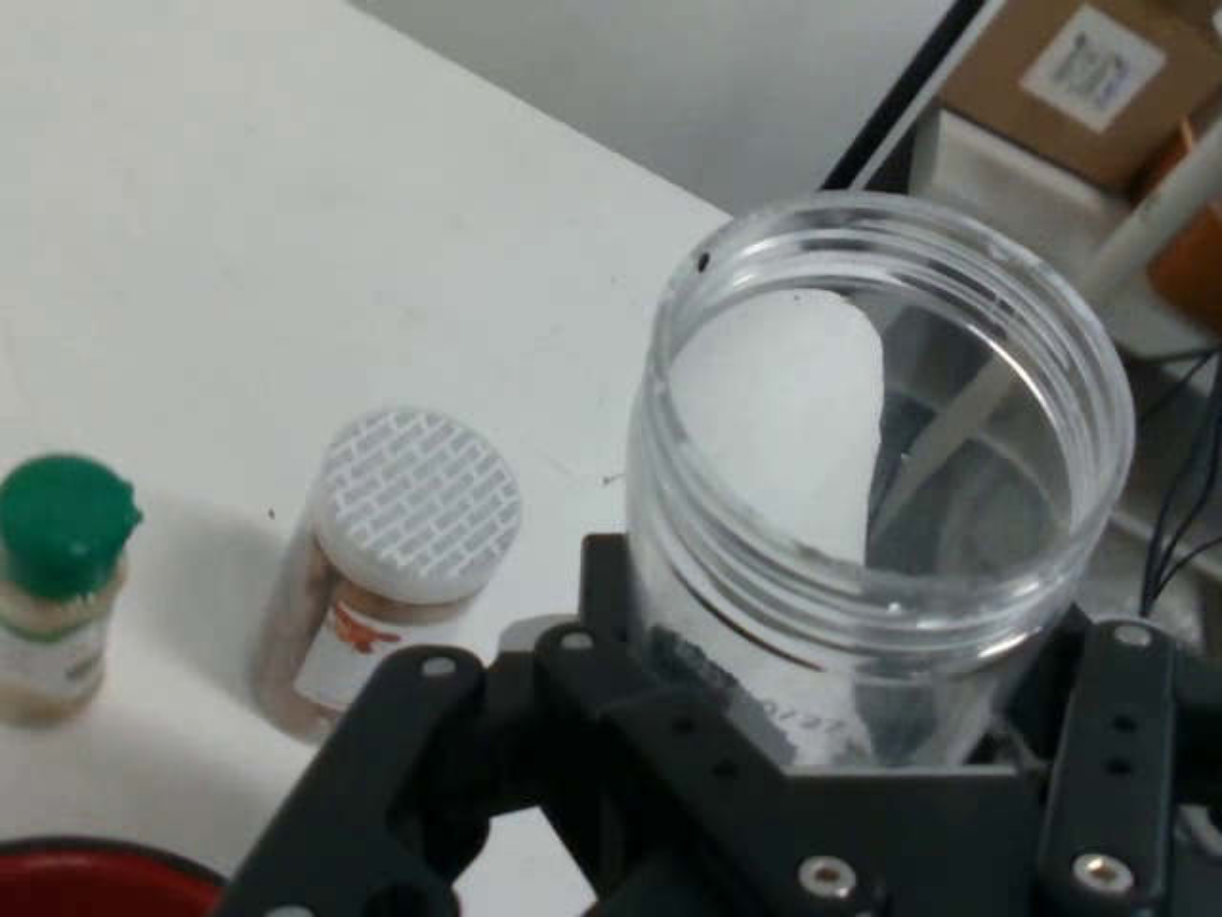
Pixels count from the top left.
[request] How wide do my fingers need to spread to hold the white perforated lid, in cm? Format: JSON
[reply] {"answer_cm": 6.1}
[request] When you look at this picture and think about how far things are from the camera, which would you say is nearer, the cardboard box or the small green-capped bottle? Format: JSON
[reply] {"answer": "small green-capped bottle"}
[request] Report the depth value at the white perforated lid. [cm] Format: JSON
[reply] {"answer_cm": 34.3}
